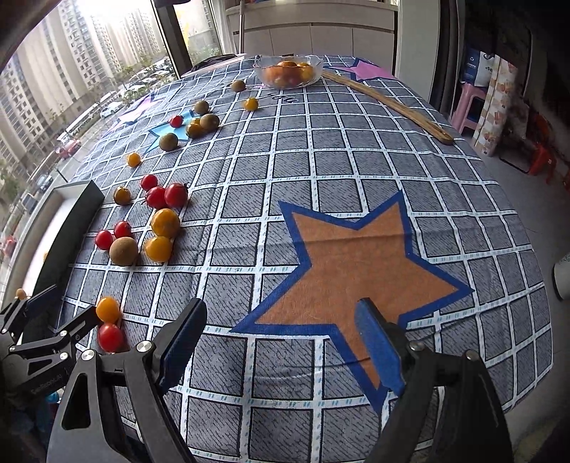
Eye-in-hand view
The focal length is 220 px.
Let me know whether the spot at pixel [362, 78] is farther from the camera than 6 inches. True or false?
true
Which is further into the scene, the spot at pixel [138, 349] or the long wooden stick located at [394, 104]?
the long wooden stick located at [394, 104]
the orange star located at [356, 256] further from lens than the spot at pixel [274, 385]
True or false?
true
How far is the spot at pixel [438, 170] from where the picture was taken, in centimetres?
approx. 16.8 centimetres
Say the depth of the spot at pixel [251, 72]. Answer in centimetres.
approx. 41.5 centimetres
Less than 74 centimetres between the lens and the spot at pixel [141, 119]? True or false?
true
